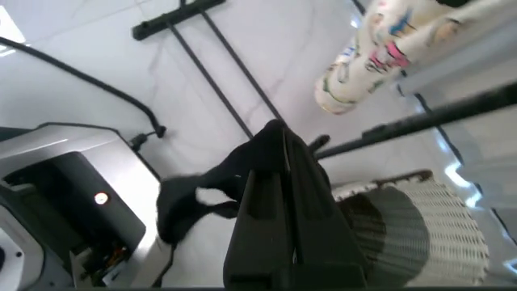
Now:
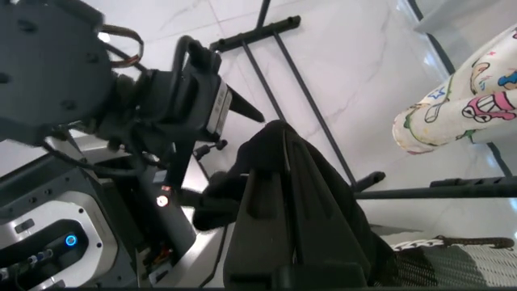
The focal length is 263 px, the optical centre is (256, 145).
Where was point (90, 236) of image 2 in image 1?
[6, 246]
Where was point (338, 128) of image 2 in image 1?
[280, 99]
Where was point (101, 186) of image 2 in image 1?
[16, 193]
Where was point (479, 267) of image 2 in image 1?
[414, 202]
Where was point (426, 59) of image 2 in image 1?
[354, 22]
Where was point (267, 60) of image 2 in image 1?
[198, 40]
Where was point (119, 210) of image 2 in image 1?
[45, 215]
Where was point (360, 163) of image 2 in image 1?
[305, 130]
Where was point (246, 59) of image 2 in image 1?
[175, 41]
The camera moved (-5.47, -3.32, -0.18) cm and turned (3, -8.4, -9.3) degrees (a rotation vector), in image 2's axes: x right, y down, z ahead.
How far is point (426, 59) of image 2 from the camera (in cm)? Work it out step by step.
In image 1: (354, 22)
Lens distortion: small
Corrected for the turn = (354, 22) rotated by (-3, 8.4, 9.3) degrees = (417, 51)
Shift in x = 417 - 426 = -9 px, too small to triangulate
Depth: about 119.1 cm
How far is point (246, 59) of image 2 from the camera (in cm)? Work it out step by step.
In image 1: (175, 41)
Lens distortion: small
Corrected for the turn = (175, 41) rotated by (-3, 8.4, 9.3) degrees = (232, 51)
Shift in x = 232 - 246 = -14 px
Pixels from centre = 232 - 256 = -24 px
Depth = (focal length * move right - pixels from centre * move ahead) / shift = (263 * (-5.47) - (-24) * (-0.18)) / (-14) = (-1438.61 - 4.32) / (-14) = -1442.93 / (-14) = 103.1 cm
